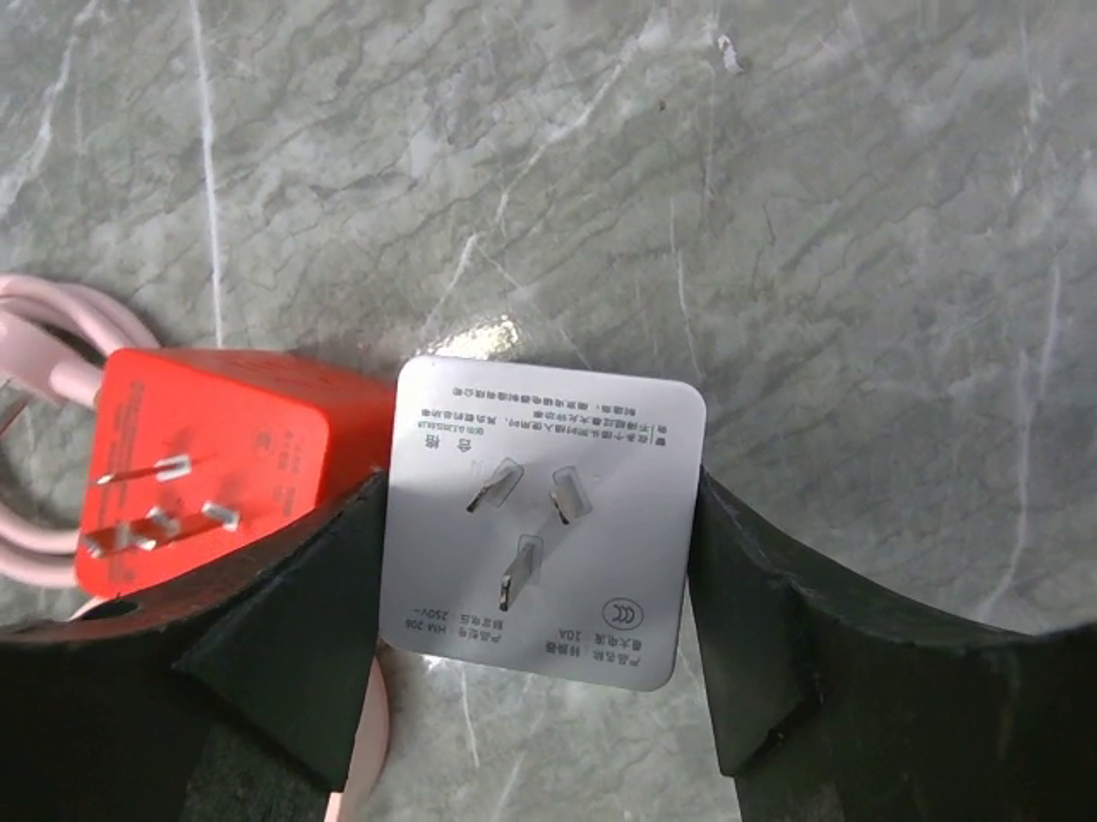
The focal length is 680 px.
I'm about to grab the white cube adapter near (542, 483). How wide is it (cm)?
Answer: 5.9
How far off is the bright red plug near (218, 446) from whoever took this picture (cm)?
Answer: 14.4
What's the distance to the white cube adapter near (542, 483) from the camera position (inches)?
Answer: 5.1
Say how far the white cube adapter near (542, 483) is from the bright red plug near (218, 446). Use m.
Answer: 0.072
